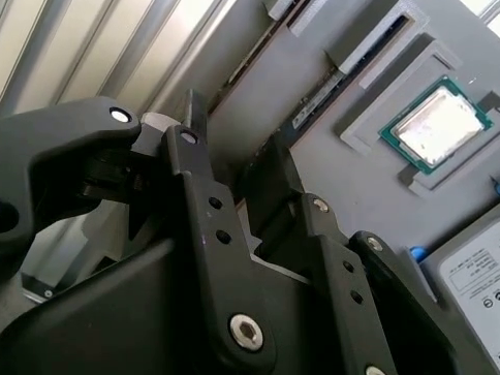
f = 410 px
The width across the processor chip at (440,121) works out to 37 mm.
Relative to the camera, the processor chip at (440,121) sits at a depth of 185 mm.
